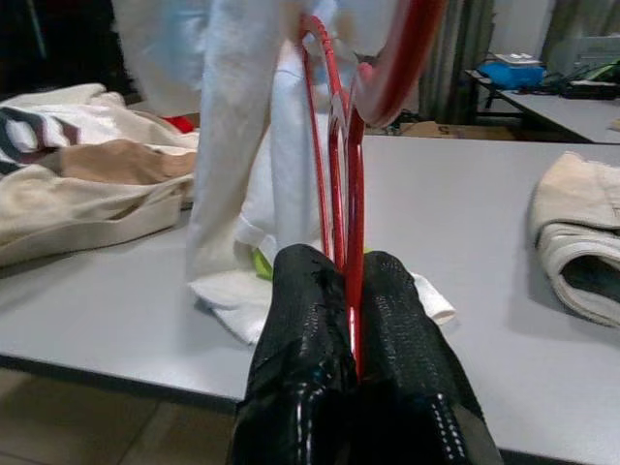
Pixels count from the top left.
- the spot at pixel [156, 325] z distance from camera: 0.291 m.
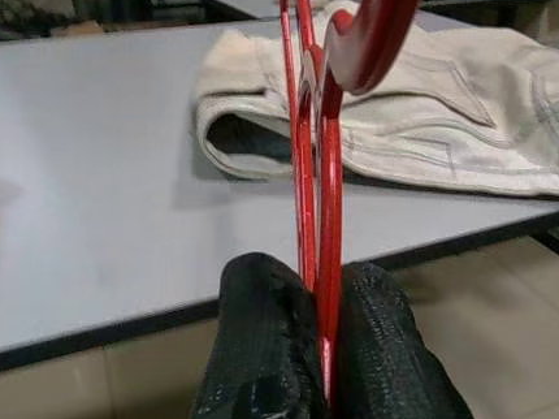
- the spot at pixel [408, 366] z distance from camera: 0.064 m.
